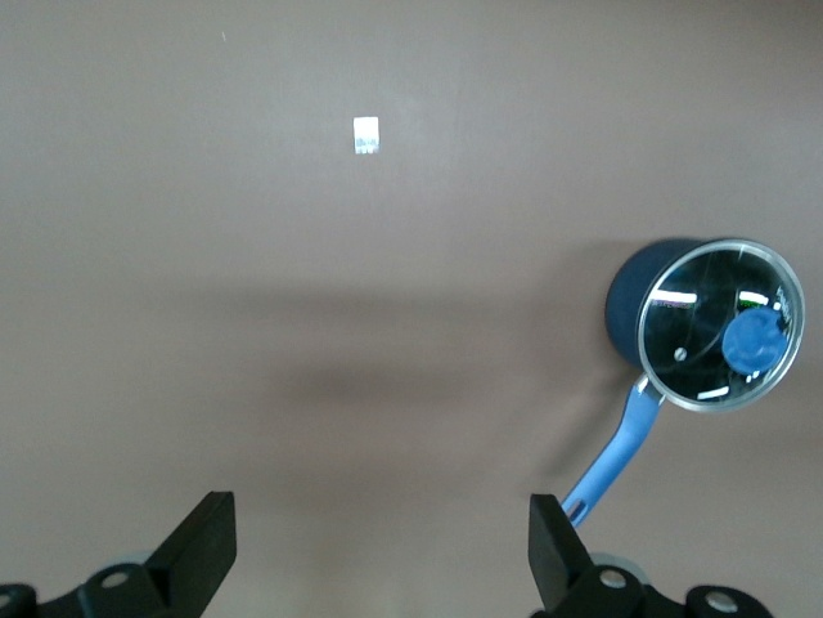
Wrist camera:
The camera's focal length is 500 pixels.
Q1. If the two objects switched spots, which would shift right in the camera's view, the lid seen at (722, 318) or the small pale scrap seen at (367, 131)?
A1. the small pale scrap

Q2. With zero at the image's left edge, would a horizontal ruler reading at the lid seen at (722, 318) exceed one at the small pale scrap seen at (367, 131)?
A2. yes

